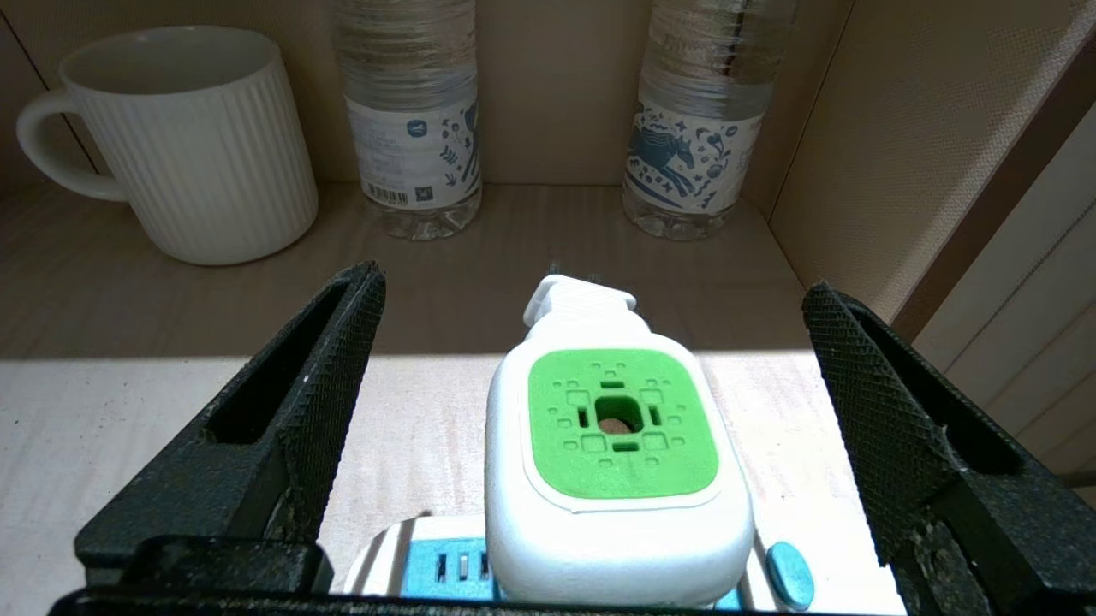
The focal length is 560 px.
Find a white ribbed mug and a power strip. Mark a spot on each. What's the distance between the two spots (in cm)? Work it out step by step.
White ribbed mug: pixel (192, 141), depth ≈ 26.2 cm
Power strip: pixel (446, 569), depth ≈ 15.5 cm
Difference across the image ≈ 20.9 cm
Depth difference = 26.2 - 15.5 = 10.7 cm
Total distance = √(difference across the image² + depth difference²) = √(20.9² + 10.7²) = 23.5 cm
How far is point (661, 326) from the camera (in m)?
0.284
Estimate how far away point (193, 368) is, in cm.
26.1
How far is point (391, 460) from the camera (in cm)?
22.8
